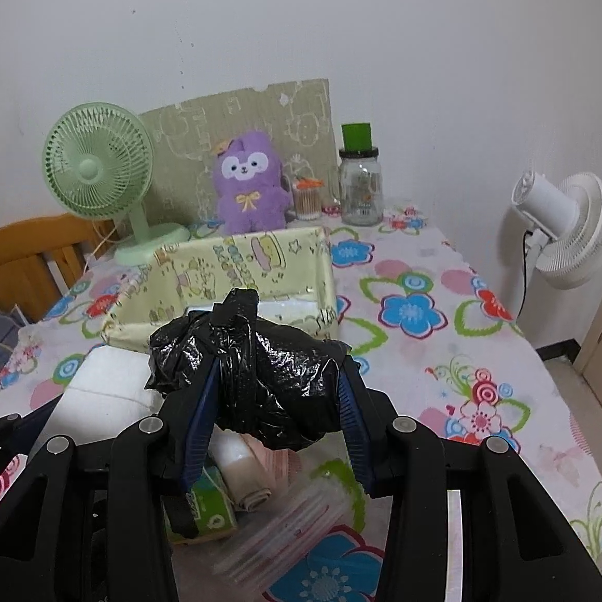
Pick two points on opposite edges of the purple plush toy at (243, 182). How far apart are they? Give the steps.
Physical span ≈ 12.7 cm
Opposite edges: (214, 186), (280, 178)
Span in pixels = √((280 − 214)² + (186 − 178)²) = 66 px
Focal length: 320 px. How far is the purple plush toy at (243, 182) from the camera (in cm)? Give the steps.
Distance = focal length × physical span ÷ span in pixels = 320 × 12.7 ÷ 66 = 61.6 cm
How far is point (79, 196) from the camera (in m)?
0.466
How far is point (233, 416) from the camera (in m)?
0.111
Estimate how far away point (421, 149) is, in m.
0.616
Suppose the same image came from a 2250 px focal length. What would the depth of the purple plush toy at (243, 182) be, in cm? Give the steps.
Distance = focal length × physical span ÷ span in pixels = 2250 × 12.7 ÷ 66 = 433.0 cm
